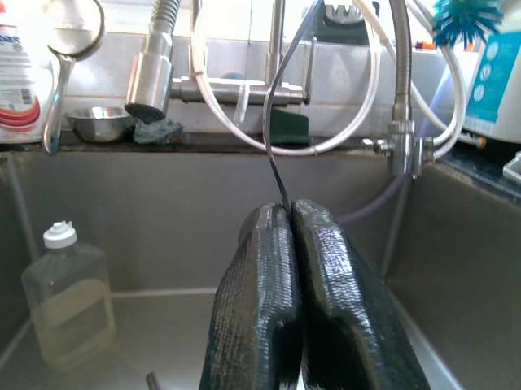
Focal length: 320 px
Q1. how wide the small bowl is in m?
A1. 0.071 metres

